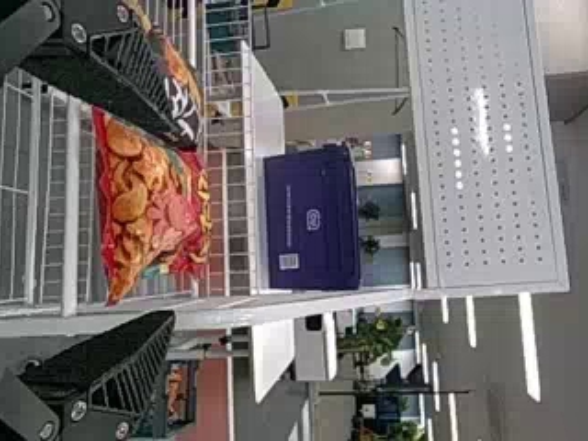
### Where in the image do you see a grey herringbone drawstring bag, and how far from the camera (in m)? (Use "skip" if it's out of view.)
skip

### What distance is the red snack bag at (149, 206) from the camera at (m)? Tell me briefly. (Use "skip" if it's out of view.)
About 0.38 metres from the camera.

